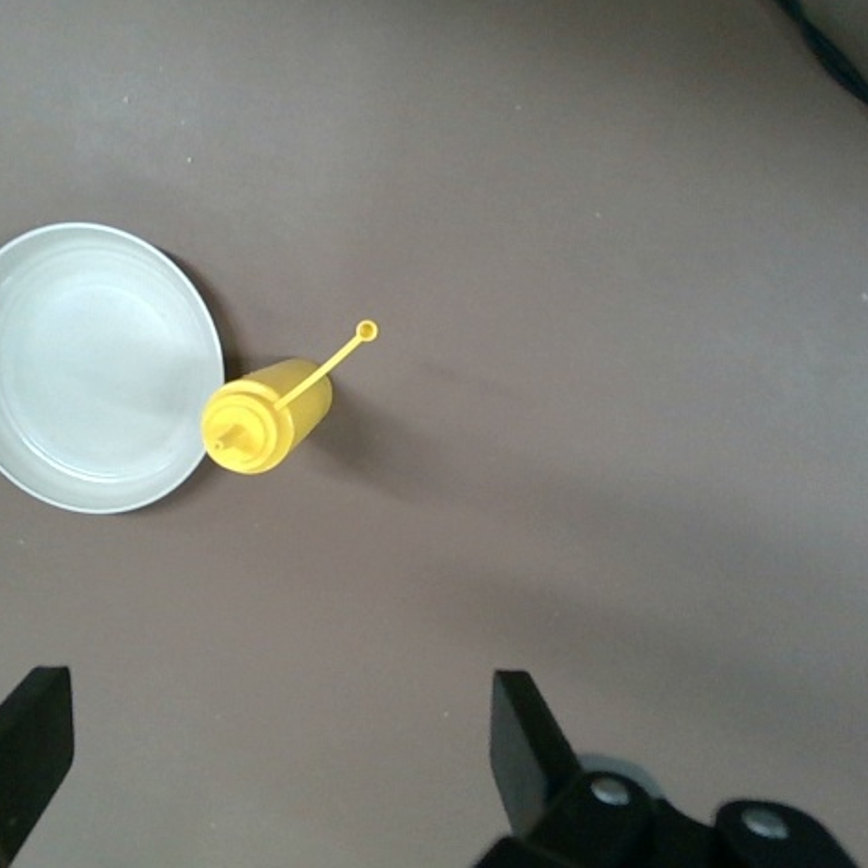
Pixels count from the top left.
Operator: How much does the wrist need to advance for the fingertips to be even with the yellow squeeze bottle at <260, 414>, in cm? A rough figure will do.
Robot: 19
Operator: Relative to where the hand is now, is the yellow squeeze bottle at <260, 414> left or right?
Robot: left
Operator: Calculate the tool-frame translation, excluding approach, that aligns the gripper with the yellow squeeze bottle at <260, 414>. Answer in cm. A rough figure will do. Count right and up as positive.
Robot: (-2, 4)
